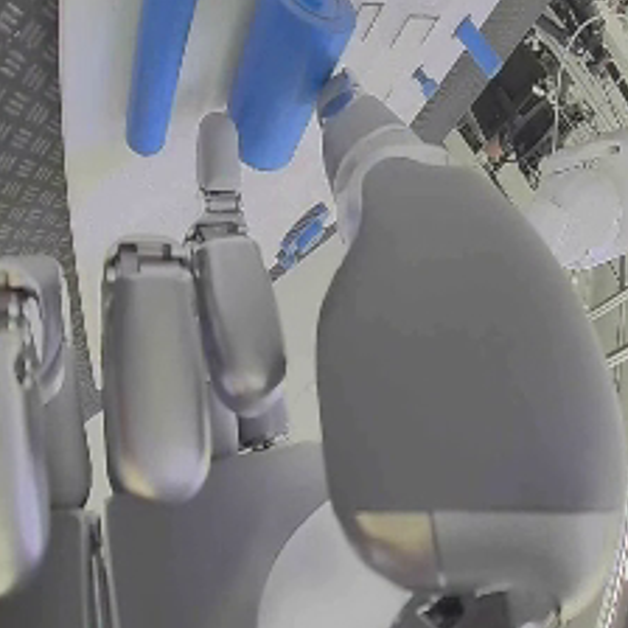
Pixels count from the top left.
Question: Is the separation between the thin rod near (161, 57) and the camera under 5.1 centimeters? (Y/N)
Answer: N

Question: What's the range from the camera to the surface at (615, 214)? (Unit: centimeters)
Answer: Estimated at 33.0 centimeters.

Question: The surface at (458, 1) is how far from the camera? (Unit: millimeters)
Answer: That's 222 millimeters.

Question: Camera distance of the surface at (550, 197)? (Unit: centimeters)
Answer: Its depth is about 36.1 centimeters.

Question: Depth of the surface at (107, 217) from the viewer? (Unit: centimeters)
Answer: Looks like 15.0 centimeters.

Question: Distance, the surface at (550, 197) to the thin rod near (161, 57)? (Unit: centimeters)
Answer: The distance is about 41.2 centimeters.

